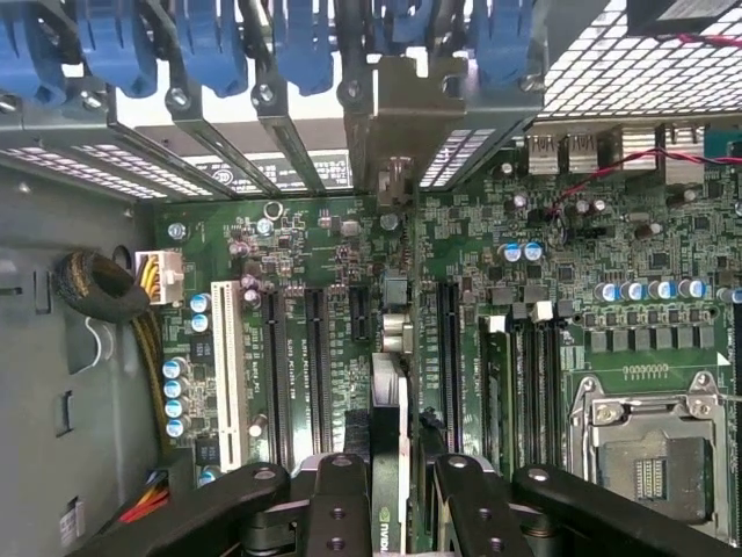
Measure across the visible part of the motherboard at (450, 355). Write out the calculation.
Real span ≈ 27.1 cm
Edge pixels: (167, 355), (734, 355)
Apparent span = 734 − 167 = 567 px
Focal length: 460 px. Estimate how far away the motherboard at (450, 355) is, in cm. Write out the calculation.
Distance from the camera = focal length × real span ÷ apparent span = 460 × 27.1 ÷ 567 = 22.0 cm
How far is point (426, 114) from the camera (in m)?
0.110
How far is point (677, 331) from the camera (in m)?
0.213
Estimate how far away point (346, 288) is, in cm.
21.6
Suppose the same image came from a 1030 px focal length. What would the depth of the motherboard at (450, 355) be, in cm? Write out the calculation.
Distance from the camera = focal length × real span ÷ apparent span = 1030 × 27.1 ÷ 567 = 49.2 cm
